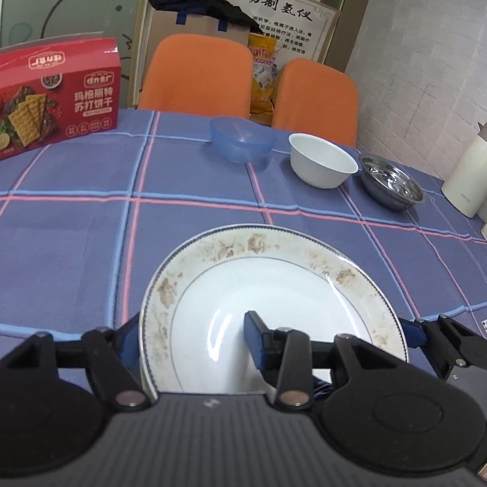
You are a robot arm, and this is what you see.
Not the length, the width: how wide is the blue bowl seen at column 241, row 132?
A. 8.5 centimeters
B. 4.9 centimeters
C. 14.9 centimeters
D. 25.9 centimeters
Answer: A.
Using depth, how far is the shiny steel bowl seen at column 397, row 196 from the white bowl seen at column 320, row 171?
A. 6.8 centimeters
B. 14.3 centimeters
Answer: B.
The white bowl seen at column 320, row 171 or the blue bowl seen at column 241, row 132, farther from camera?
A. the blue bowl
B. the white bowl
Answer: A.
